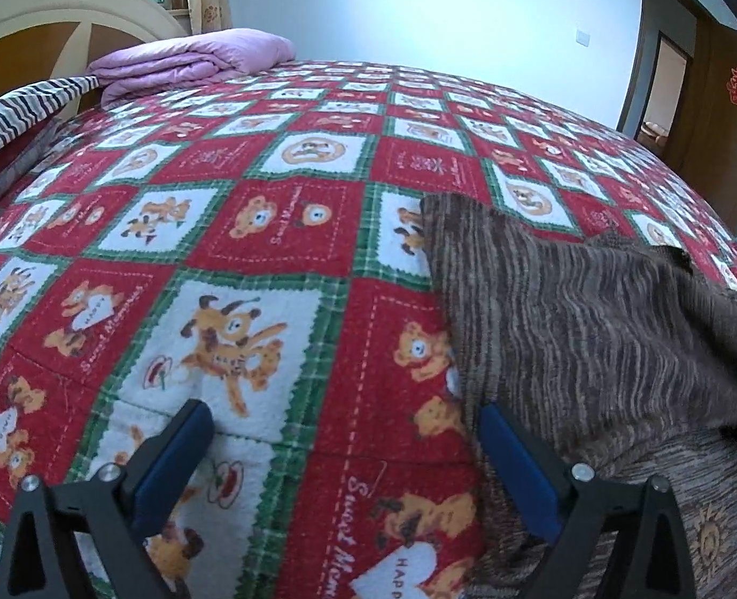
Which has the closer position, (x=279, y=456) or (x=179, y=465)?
(x=179, y=465)

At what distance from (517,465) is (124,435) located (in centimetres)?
13.4

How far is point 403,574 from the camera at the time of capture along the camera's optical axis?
0.073m

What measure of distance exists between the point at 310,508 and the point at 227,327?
0.271 feet

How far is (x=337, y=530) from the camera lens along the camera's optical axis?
0.082m

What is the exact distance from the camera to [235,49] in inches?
21.76

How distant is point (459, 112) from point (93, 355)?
20.81 inches

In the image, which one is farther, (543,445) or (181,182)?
(181,182)

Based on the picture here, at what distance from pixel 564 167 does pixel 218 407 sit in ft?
1.459

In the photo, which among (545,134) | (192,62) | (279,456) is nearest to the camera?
(279,456)

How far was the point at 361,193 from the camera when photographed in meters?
0.212

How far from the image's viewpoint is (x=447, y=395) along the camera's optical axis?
11.8 cm

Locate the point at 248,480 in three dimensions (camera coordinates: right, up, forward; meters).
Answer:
(-0.038, -0.058, 0.089)

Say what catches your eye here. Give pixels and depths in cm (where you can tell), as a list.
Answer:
- sweater [592,332]: 14.0 cm
- brown door [715,123]
- folded purple blanket [192,61]: 53.1 cm

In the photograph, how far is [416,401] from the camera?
116 millimetres

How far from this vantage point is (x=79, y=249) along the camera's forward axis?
0.528ft

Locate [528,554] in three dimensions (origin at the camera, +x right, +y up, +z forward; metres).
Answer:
(0.053, -0.079, 0.071)

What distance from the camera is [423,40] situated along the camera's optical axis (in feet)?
4.336
